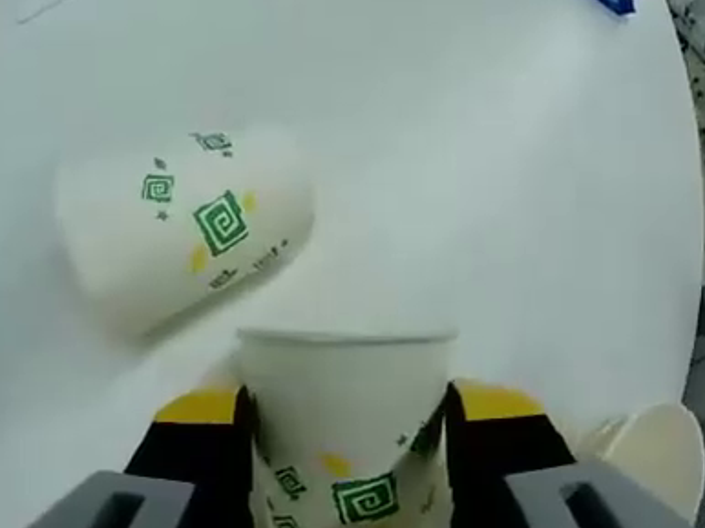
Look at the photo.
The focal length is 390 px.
Input: is the spot at pixel (97,335) nearer to camera compared to the spot at pixel (207,106)
(Y/N)
Output: Y.
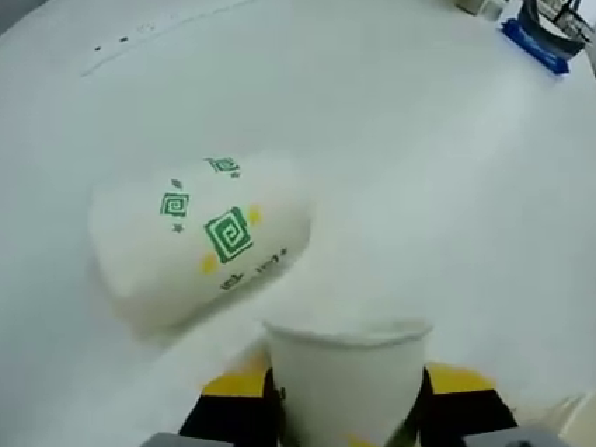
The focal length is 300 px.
Input: is the spot at pixel (171,369) nearer to camera compared to the spot at pixel (455,164)
(Y/N)
Output: Y.
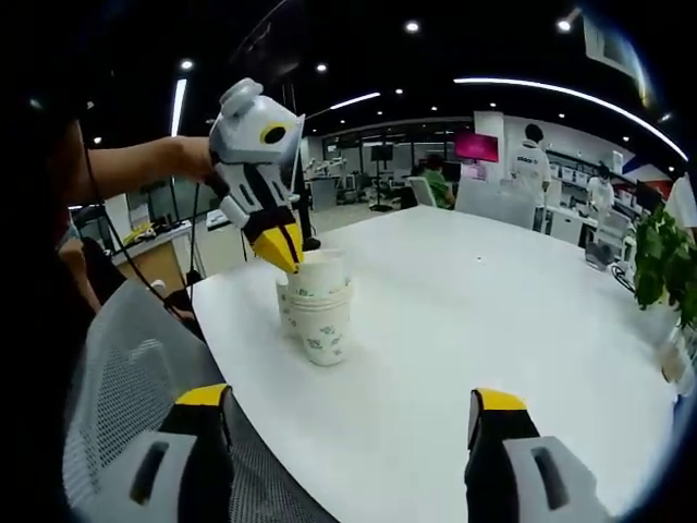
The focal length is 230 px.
Input: is the spot at pixel (362,379) nearer to camera compared to the spot at pixel (222,343)
(Y/N)
Output: Y.
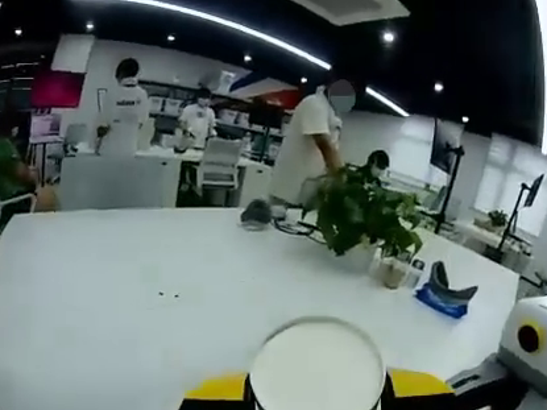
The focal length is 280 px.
Input: is the spot at pixel (160,112) nearer to camera compared to the spot at pixel (363,357)
(Y/N)
Output: N.
